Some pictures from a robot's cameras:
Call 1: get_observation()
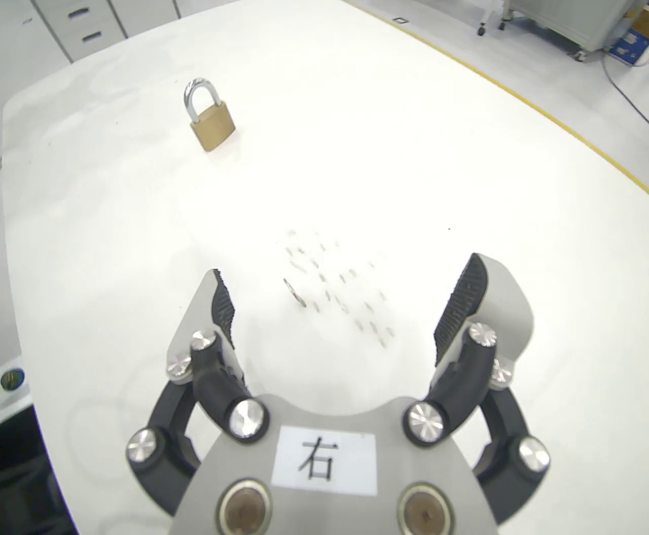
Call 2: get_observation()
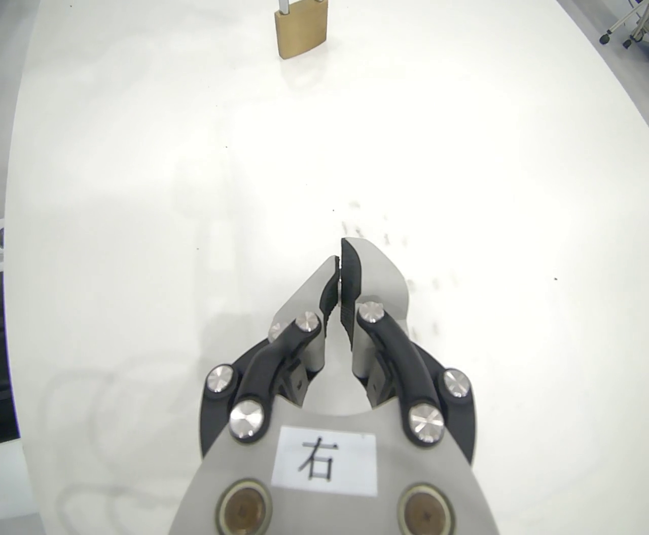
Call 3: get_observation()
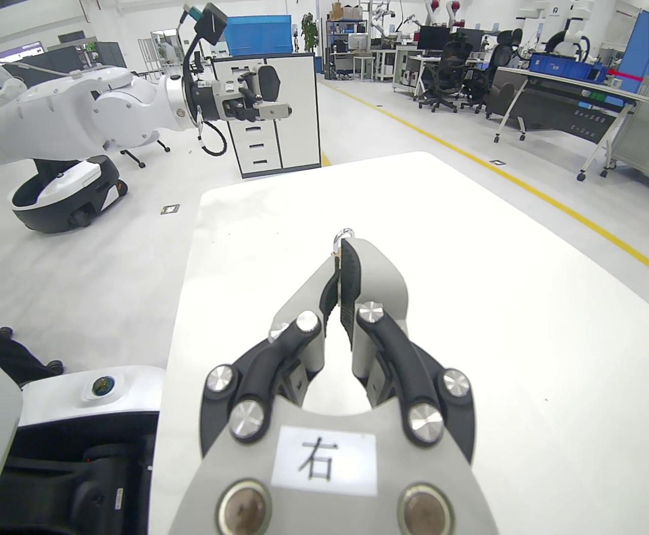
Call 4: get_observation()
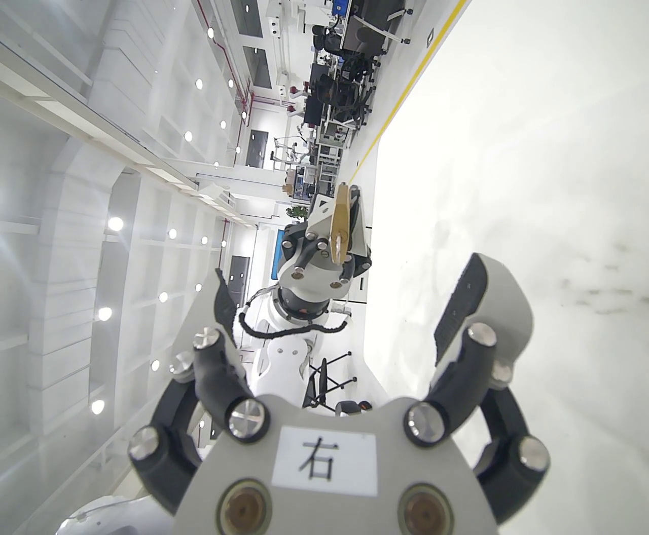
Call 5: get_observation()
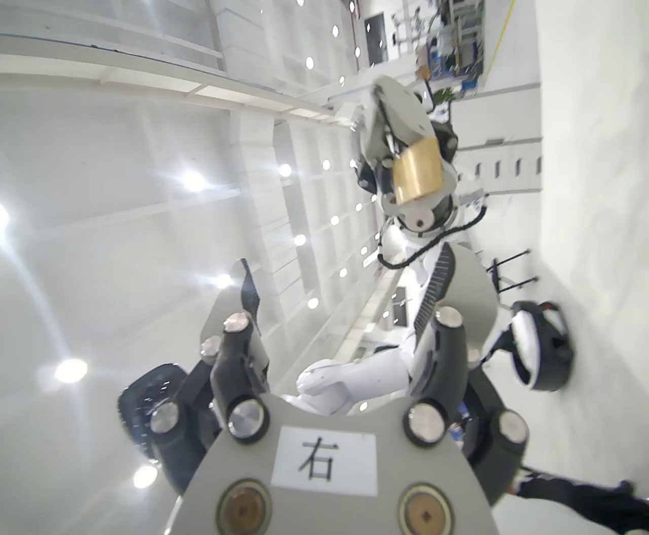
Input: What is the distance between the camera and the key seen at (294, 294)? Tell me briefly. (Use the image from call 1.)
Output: 7.3 in from the camera.
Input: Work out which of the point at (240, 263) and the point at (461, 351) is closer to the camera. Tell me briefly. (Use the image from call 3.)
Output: It's the point at (461, 351).
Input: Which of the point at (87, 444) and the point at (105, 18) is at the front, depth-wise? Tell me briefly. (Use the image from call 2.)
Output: It's the point at (87, 444).
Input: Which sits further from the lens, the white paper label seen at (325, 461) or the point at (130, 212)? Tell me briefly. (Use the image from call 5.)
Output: I'd go with the point at (130, 212).
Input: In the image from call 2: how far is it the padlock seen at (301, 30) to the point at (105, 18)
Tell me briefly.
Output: Around 7.9 in.
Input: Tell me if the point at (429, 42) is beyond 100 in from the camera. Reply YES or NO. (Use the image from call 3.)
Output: YES
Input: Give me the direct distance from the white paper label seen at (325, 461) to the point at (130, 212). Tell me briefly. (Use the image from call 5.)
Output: Close to 145.1 in.
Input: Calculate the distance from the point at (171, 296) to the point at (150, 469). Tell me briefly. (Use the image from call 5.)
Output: 90.1 in
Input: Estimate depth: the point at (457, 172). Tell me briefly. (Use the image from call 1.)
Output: The camera is 9.6 in from the point at (457, 172).
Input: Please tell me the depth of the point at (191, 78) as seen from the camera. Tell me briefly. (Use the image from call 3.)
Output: It's 13.6 in away.
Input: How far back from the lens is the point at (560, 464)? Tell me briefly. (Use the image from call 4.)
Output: Its depth is about 6.0 in.
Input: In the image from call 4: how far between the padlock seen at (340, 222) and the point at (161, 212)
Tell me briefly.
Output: 240.8 in or so.
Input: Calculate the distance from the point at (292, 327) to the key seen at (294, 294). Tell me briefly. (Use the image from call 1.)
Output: approx 1.0 in
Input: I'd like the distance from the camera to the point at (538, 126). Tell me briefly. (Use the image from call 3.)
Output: Approximately 120.3 in.
